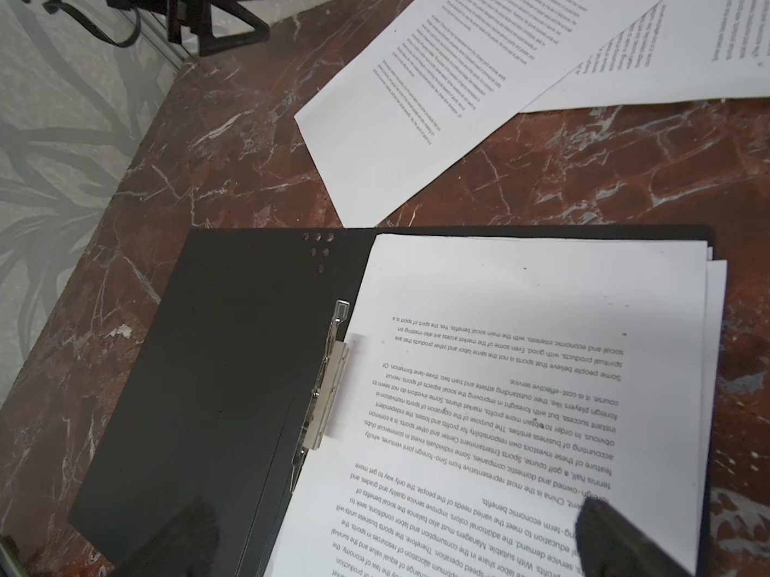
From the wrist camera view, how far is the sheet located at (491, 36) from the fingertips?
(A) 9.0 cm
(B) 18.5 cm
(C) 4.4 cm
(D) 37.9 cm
(D)
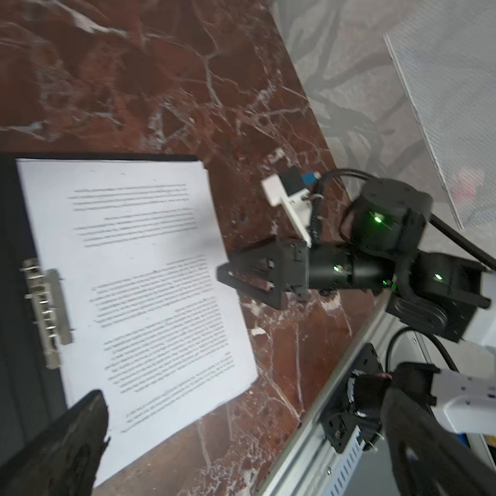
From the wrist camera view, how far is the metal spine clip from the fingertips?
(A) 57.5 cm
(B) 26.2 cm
(B)
